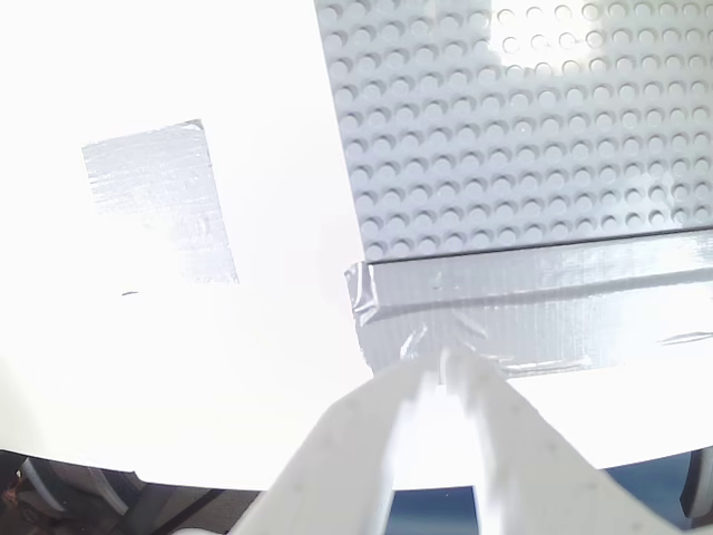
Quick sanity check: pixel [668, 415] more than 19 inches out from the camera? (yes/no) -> no
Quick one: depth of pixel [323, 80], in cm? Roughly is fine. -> Roughly 17 centimeters.
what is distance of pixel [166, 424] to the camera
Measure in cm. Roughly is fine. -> Roughly 24 centimeters.
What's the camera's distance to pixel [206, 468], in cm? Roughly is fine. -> It's 25 centimeters away.
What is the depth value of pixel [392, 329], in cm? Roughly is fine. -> I'd estimate 20 centimeters.
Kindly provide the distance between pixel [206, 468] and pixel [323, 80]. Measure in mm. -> Around 180 millimeters.
